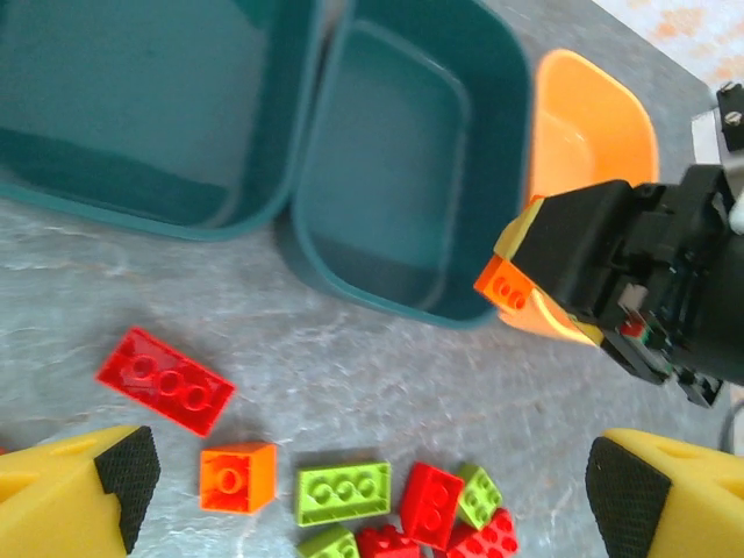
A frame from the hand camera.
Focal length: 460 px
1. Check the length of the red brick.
It measures roughly 63 mm.
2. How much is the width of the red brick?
Around 31 mm across.
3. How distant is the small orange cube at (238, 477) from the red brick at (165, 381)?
I get 65 mm.
